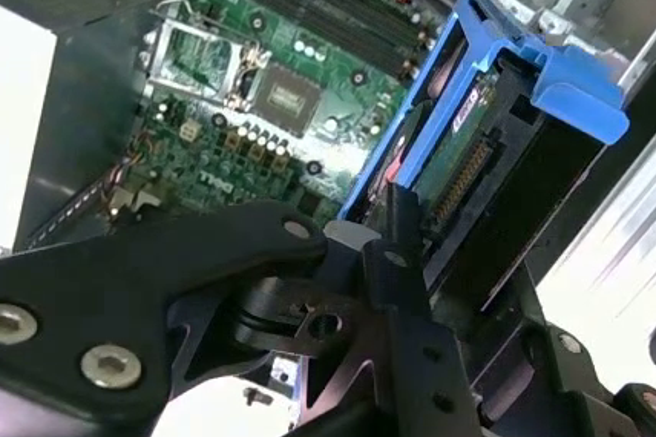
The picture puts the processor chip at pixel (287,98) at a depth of 42.3 centimeters.
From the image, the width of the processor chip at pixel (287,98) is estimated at 4.1 centimeters.
